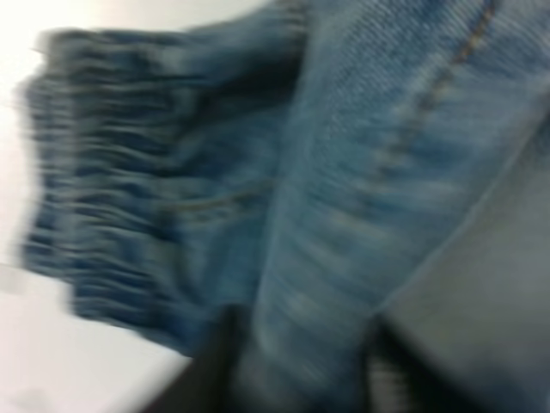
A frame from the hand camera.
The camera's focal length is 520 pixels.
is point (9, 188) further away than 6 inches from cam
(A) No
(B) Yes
(B) Yes
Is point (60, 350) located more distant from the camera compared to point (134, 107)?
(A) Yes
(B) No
(A) Yes
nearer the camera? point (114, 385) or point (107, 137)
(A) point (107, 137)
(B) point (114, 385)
(A) point (107, 137)
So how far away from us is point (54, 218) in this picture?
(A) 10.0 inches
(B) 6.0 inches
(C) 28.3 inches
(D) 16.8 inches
(A) 10.0 inches
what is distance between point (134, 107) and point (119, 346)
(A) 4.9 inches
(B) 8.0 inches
(A) 4.9 inches
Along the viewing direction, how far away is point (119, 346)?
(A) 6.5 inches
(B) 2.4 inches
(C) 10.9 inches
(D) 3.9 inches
(C) 10.9 inches
